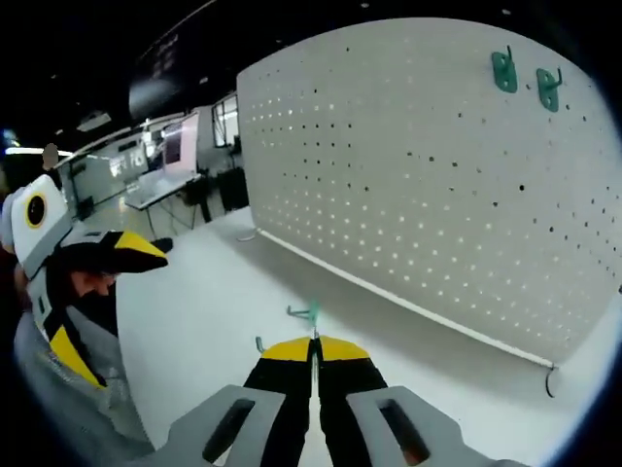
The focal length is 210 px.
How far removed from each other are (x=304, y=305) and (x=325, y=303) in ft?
0.097

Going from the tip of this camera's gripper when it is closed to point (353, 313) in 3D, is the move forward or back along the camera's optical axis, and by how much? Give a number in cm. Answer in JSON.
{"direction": "forward", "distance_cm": 14.2}

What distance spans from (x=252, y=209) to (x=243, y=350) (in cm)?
32.5

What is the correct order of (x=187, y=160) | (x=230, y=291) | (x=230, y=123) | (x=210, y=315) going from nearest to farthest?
(x=210, y=315)
(x=230, y=291)
(x=187, y=160)
(x=230, y=123)

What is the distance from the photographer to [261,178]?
0.384 meters

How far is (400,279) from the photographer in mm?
262

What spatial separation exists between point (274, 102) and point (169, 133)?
29.06 inches

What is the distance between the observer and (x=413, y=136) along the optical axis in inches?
6.89

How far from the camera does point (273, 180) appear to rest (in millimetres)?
361

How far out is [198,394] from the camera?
6.21 inches

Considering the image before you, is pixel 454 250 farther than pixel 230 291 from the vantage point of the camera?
No

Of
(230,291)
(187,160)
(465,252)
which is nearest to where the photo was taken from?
(465,252)

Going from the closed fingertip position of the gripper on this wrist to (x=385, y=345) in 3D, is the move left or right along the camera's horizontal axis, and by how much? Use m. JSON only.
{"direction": "right", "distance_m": 0.076}

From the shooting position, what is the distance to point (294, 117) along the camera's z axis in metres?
0.265

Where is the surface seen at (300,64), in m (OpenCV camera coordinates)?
(-0.020, -0.249, 0.211)

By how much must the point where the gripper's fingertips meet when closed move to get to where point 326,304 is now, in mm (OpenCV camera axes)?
(5, 36, 160)

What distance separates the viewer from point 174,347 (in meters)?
0.207

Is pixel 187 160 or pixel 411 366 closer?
pixel 411 366

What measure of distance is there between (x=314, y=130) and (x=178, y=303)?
0.345 m

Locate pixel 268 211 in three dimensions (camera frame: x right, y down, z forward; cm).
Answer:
(-9.4, -6.0, 41.4)

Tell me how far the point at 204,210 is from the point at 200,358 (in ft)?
2.542

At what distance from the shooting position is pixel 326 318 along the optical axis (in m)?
0.265

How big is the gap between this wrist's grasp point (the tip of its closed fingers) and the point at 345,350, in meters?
0.042

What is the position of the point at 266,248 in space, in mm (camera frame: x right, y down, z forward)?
(-99, 16, 419)

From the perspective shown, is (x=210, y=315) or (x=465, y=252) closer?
(x=465, y=252)

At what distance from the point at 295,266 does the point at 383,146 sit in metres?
0.248

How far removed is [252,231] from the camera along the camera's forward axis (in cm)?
48.5
